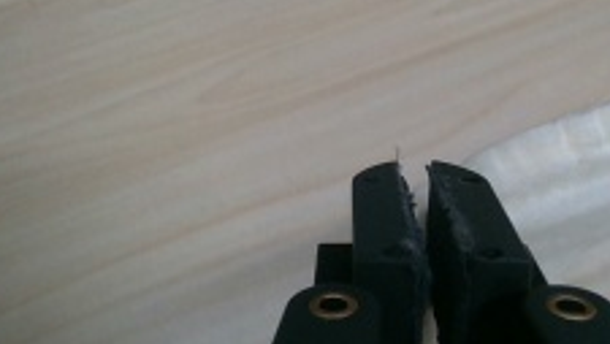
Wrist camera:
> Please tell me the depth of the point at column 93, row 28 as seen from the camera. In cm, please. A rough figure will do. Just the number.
24
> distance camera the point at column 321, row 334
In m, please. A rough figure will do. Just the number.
0.07
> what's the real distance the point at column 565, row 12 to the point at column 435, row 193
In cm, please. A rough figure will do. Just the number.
17
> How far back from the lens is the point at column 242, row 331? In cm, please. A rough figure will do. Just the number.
17
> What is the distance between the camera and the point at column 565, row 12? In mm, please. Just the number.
233
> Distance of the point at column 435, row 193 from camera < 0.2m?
yes
